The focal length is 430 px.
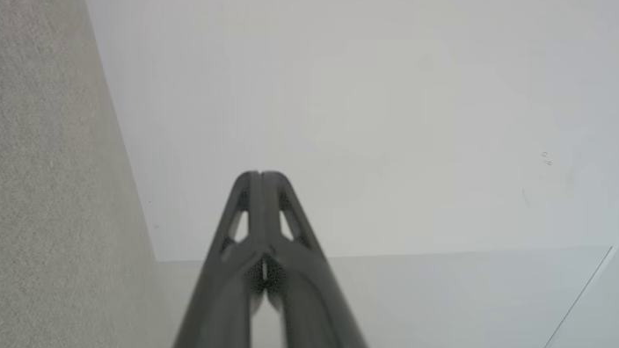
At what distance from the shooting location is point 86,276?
0.292 metres

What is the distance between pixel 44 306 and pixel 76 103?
127 millimetres

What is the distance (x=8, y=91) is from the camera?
203 millimetres

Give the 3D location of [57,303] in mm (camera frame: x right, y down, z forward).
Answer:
(-151, 78, 256)

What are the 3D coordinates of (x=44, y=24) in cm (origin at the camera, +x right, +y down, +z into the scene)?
(-15.9, -8.9, 23.4)

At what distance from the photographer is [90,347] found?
11.93 inches

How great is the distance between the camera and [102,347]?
0.325 meters

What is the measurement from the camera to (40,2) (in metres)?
0.230

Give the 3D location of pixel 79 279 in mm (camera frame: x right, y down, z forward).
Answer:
(-154, 71, 284)

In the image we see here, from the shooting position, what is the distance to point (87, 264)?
0.295m

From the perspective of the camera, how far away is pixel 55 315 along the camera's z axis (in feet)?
0.834

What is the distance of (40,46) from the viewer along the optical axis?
23.1 centimetres

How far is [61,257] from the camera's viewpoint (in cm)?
25.9
